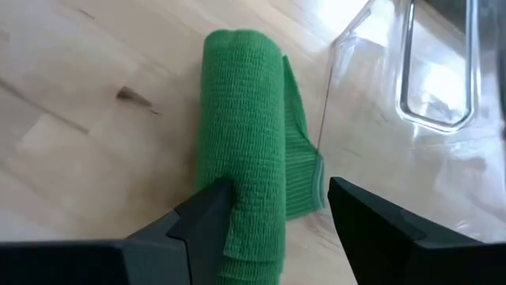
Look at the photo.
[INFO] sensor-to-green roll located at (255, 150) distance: 11 centimetres
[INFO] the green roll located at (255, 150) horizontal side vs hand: left
